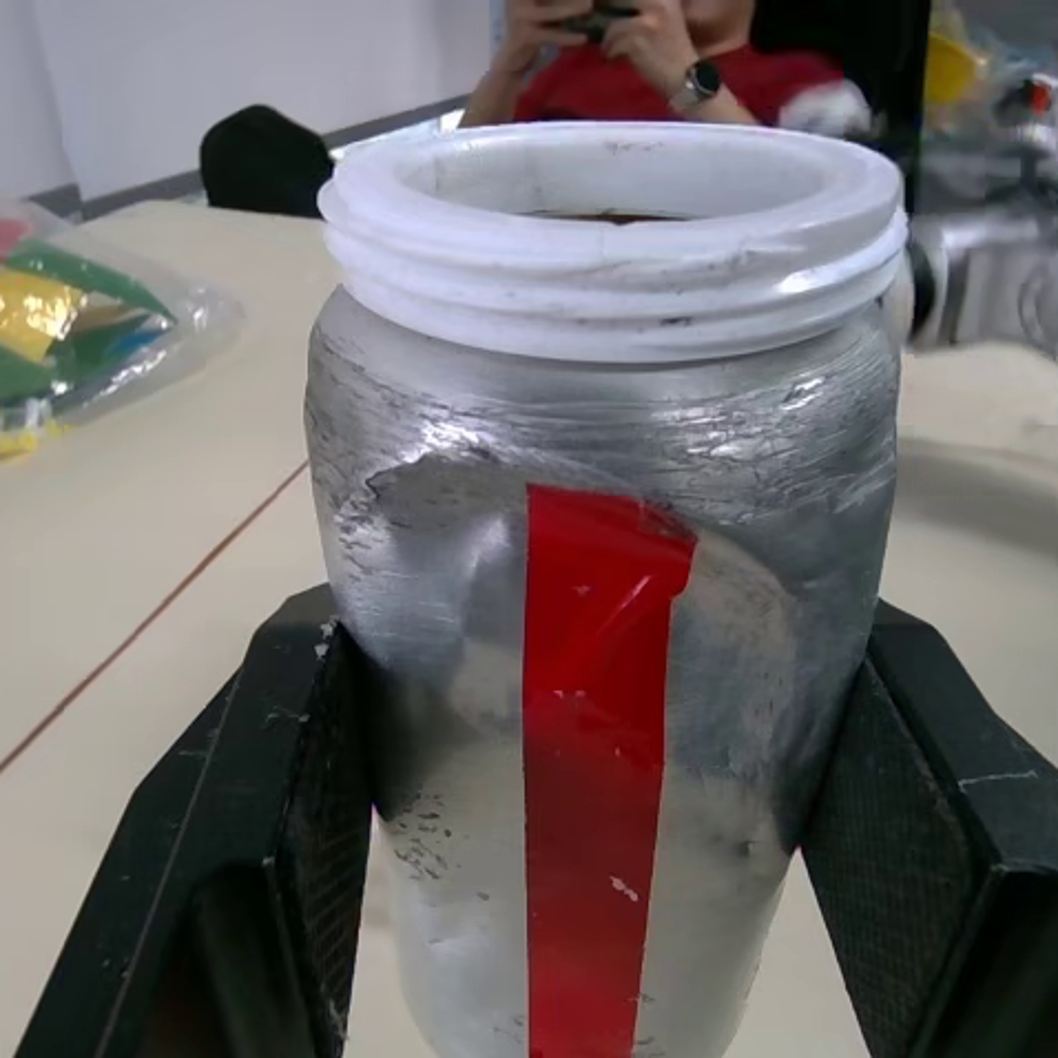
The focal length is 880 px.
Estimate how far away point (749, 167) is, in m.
0.078
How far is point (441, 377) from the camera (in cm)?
6.1
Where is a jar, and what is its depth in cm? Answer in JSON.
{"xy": [600, 441], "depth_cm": 5.9}
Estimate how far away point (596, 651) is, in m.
0.064
